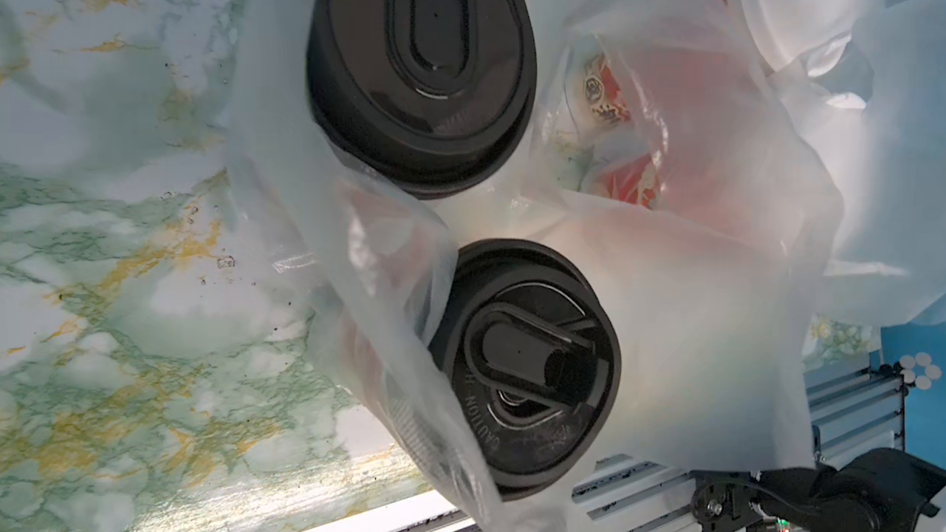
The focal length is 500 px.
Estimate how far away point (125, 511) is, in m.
0.266
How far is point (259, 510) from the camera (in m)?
0.298
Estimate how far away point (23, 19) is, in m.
0.238
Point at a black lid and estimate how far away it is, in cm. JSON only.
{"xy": [524, 349], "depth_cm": 17.1}
